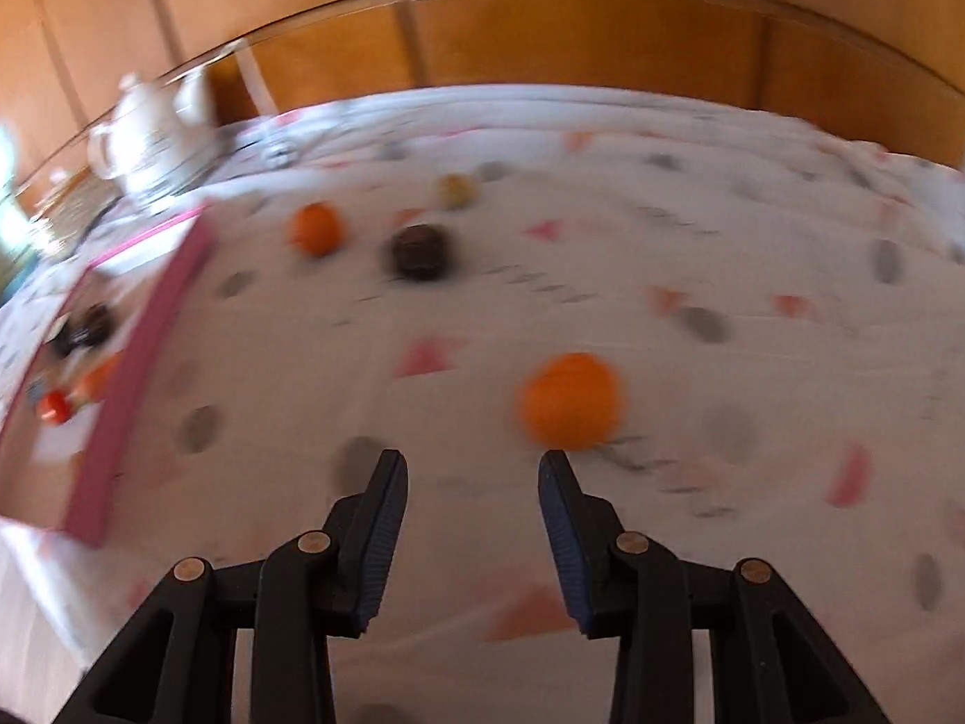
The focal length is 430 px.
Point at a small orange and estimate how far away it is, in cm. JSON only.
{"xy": [571, 406], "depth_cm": 15.4}
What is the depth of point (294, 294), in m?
0.26
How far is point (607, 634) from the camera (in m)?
0.06
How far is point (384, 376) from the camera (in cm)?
21.0
